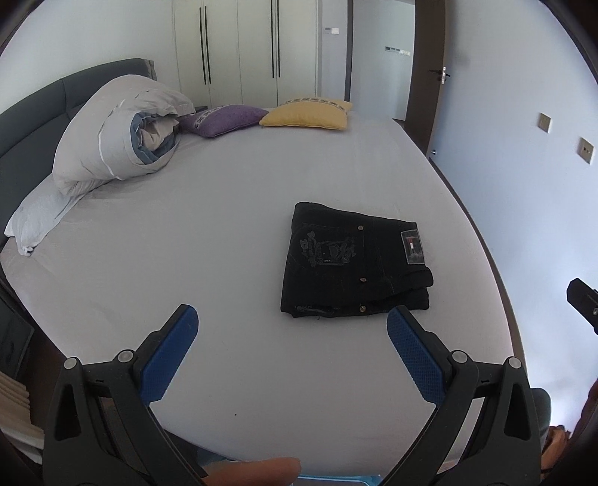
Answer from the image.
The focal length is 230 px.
- Distance from the yellow cushion seen at column 306, row 113 to the point at column 207, row 97? Answer in a sentence.
- The distance is about 225.6 cm.
- Give the depth of the point at column 276, row 258 relative to the camera. Tell me briefly.
- Estimated at 51.9 cm.
- Verify: the grey bed sheet seen at column 186, row 243 has smaller depth from the camera than the yellow cushion seen at column 306, row 113.
- yes
- Which is closest to the camera between the purple cushion seen at column 223, row 117 and the point at column 208, row 217? Reply in plain English.
- The point at column 208, row 217, by the look of it.
